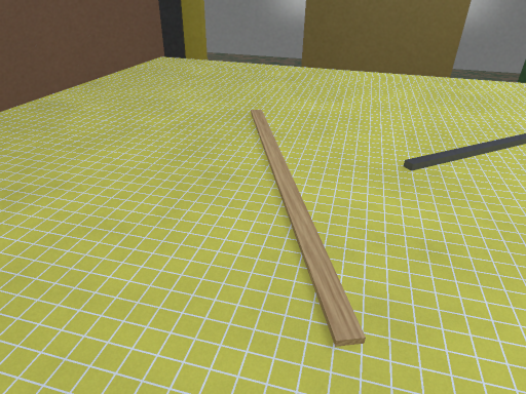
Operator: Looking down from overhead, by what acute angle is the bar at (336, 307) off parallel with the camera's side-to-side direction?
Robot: ~82 degrees
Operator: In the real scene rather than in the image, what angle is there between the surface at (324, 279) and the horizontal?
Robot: ~0 degrees
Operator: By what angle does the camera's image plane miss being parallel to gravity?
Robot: ~31 degrees
